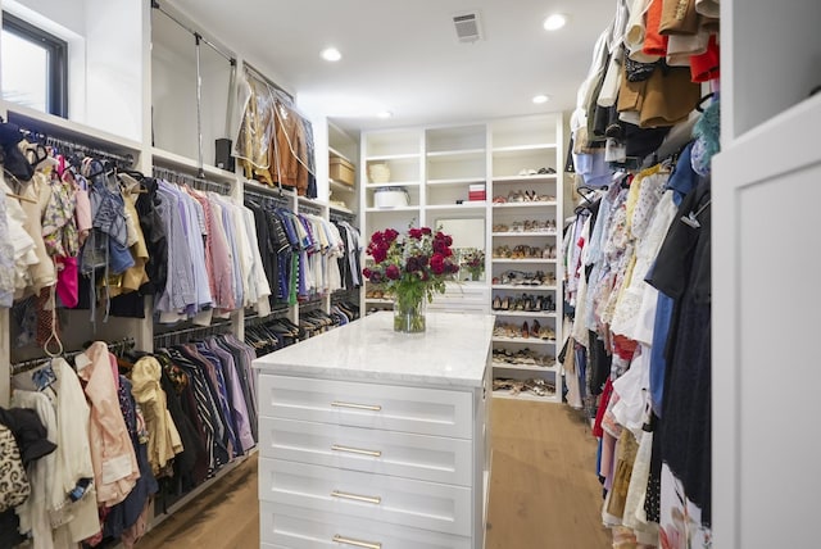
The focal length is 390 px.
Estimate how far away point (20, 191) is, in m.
1.34
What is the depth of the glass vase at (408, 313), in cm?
189.7
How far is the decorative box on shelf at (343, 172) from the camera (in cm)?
402.3
